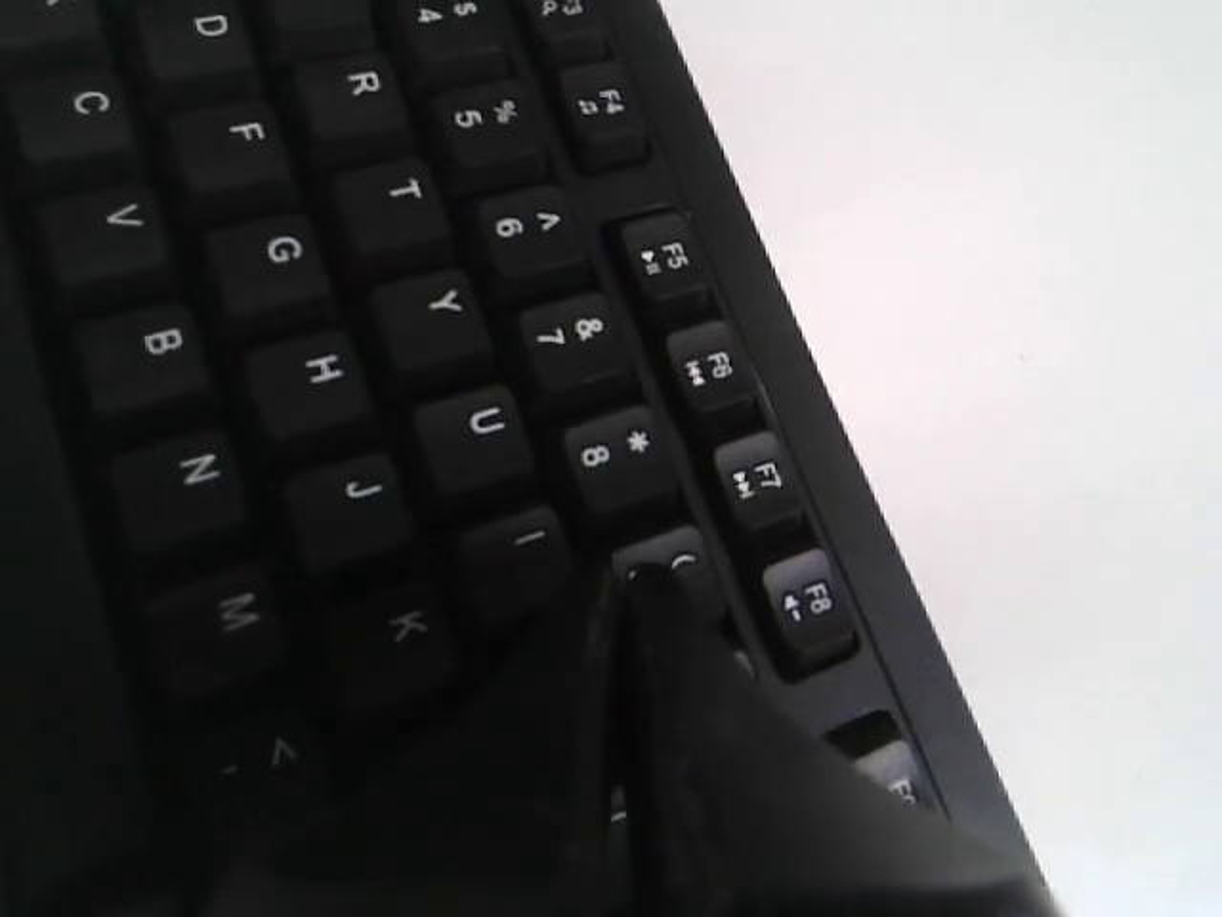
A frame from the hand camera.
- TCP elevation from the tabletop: 3.4 cm
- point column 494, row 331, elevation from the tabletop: 2.2 cm
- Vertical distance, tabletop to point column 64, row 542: 2.3 cm
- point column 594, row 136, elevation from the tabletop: 2.5 cm
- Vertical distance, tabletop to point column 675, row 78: 2.3 cm
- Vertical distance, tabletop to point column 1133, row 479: 0.0 cm
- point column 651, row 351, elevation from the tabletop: 2.3 cm
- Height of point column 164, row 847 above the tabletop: 2.3 cm
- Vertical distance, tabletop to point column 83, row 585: 2.3 cm
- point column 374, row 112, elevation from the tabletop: 2.4 cm
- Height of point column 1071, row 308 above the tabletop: 0.0 cm
